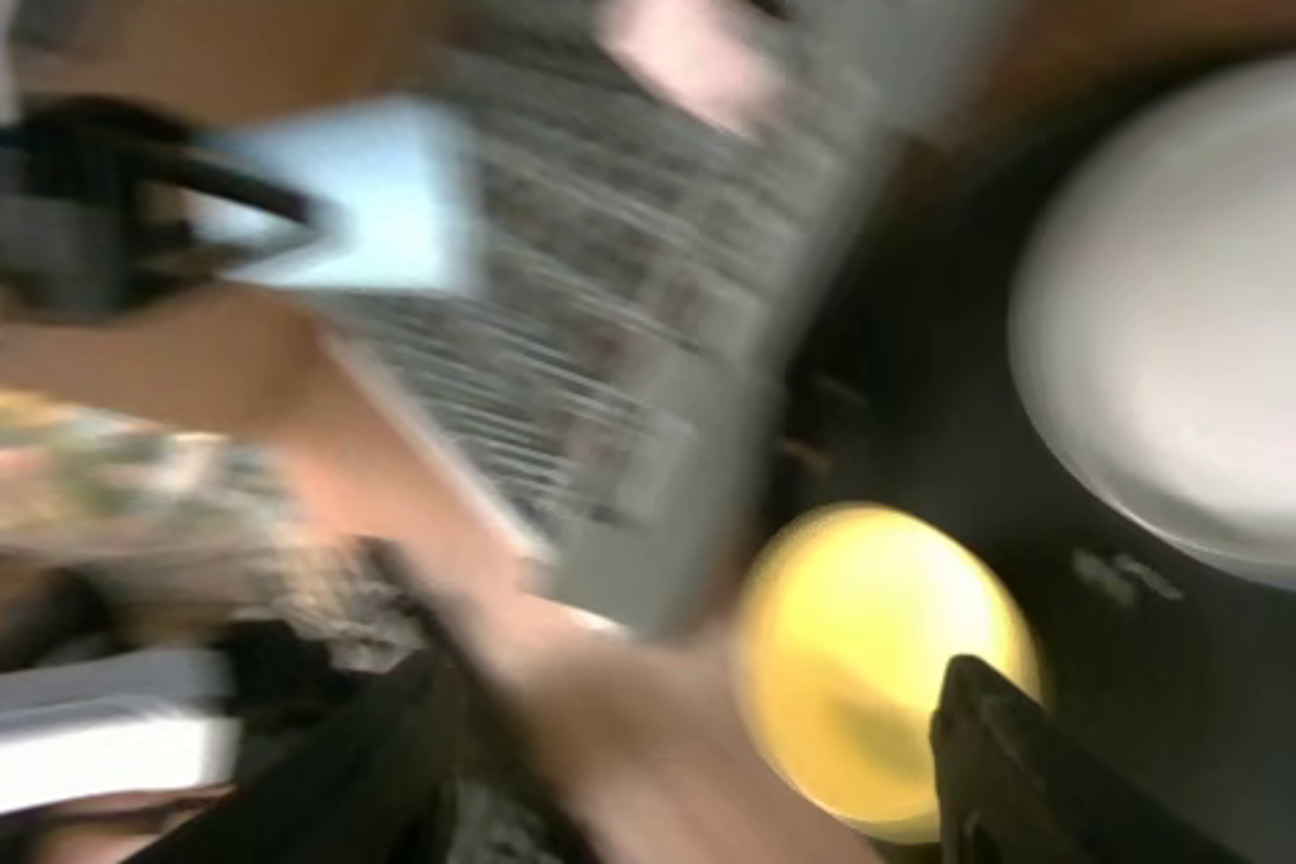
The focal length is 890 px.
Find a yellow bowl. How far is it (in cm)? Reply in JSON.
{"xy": [876, 601], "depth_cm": 39.7}
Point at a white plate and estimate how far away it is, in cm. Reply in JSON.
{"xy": [1291, 302], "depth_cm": 32.8}
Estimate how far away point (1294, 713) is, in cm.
29.4
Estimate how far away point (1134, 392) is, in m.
0.357
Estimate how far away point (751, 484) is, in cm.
46.3
